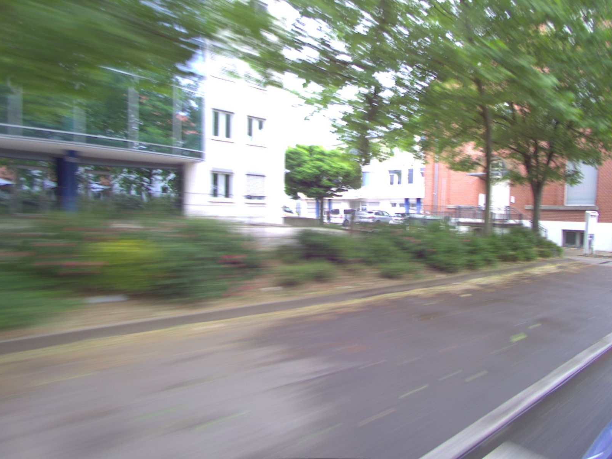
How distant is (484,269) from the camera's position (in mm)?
9515

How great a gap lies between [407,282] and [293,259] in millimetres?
2319

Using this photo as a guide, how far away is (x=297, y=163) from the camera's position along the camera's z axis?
1011 inches

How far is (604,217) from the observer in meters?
18.0

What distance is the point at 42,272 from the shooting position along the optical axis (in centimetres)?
481

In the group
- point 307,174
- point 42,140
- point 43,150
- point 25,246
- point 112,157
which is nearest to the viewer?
point 25,246

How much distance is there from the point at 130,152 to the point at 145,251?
1427 cm

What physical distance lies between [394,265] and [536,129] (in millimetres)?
7852

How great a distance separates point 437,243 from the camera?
9522 mm

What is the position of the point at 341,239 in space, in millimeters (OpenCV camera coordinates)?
(751, 201, 7855)

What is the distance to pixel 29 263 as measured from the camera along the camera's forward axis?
15.2 feet

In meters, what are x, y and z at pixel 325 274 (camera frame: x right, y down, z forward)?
(0.37, 0.79, 6.96)

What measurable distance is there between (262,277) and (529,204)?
19600 mm

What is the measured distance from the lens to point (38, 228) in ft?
16.8

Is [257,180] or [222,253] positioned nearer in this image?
[222,253]

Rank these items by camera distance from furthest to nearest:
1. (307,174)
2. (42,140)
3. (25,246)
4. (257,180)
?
(307,174), (257,180), (42,140), (25,246)

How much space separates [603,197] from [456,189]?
316 inches

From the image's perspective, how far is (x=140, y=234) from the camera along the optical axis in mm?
5595

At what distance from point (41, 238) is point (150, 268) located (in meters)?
1.58

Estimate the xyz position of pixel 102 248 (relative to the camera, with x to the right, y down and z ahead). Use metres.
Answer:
(-2.52, 0.23, 4.86)

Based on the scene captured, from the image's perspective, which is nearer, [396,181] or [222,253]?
[222,253]

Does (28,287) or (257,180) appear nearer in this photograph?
(28,287)

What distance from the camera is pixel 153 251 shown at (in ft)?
16.7
